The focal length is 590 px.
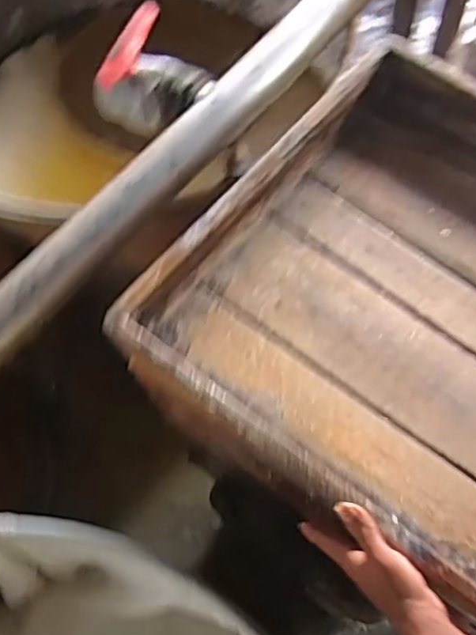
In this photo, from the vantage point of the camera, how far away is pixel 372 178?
78.7 centimetres

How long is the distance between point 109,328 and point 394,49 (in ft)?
1.619

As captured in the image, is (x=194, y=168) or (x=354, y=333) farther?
(x=194, y=168)

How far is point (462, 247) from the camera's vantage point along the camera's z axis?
71.5 centimetres

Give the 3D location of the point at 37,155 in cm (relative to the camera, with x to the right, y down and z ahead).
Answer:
(-38.2, -29.6, 133.3)

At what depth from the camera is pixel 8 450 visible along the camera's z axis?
4.195 feet

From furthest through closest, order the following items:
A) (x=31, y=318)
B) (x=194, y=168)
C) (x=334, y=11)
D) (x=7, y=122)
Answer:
(x=7, y=122) → (x=334, y=11) → (x=194, y=168) → (x=31, y=318)

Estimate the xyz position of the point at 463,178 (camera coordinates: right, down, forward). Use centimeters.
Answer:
(29.0, -17.1, 77.4)

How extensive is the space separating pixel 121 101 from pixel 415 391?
606mm

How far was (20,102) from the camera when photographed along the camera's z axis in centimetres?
136.0

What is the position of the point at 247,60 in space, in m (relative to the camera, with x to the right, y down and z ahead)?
(0.022, -0.328, 0.889)

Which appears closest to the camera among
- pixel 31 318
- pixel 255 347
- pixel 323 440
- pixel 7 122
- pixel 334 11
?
pixel 323 440

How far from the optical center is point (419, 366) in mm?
636

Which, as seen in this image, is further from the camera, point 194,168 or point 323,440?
point 194,168

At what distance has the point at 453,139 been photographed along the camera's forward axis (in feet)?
2.588

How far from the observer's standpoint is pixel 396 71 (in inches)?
33.42

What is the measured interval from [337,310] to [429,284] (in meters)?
0.116

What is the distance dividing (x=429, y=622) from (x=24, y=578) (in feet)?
1.913

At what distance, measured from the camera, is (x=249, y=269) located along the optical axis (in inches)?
29.01

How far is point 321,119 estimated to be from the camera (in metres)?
0.764

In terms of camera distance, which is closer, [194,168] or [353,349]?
[353,349]

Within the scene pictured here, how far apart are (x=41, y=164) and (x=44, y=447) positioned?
57.3 cm

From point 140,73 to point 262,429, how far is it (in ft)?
1.946
